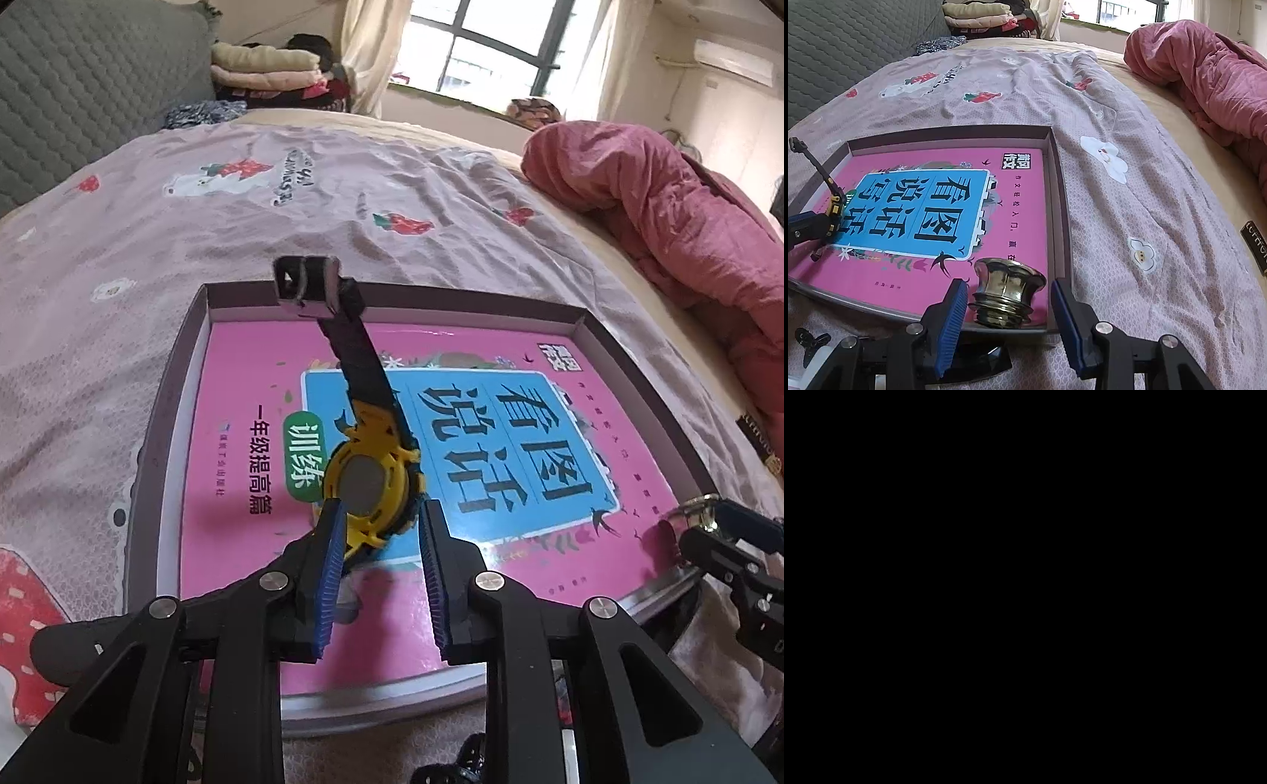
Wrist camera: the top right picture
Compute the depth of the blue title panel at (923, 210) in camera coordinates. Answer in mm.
198 mm

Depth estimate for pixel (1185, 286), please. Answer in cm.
15.6 cm

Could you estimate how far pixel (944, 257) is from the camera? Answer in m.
0.161 m

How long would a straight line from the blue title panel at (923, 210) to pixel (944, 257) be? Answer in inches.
2.4 in

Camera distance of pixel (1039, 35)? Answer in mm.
1972 mm

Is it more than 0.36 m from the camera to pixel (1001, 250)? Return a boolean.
false

